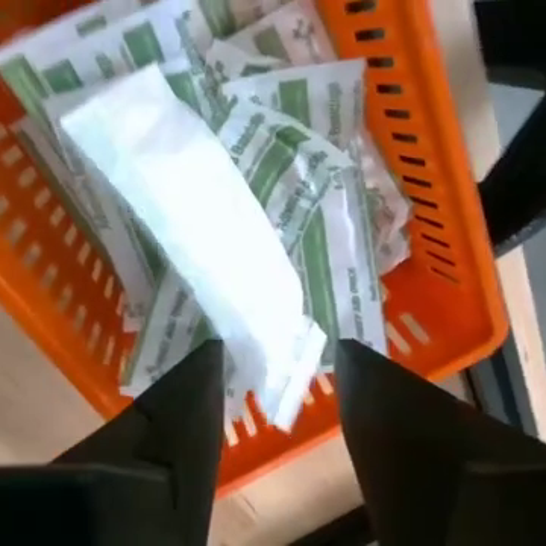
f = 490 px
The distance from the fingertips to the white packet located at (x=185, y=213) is 39 millimetres.
